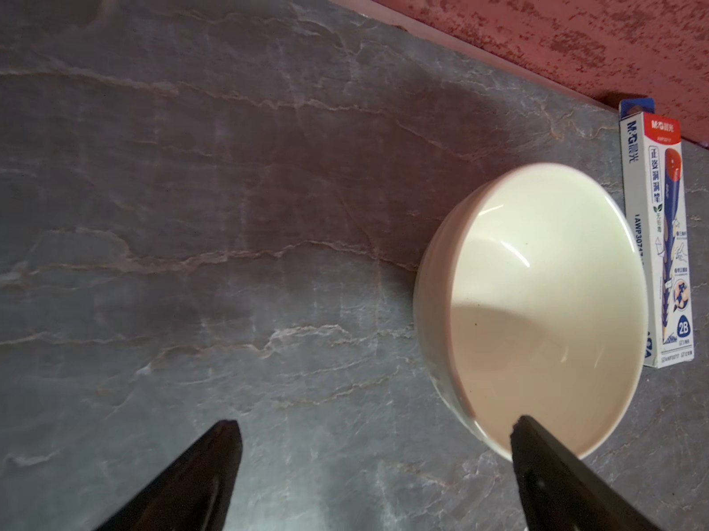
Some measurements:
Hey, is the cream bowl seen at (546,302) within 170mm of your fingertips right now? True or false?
true
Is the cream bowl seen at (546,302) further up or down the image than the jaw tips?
up
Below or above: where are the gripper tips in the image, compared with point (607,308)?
below
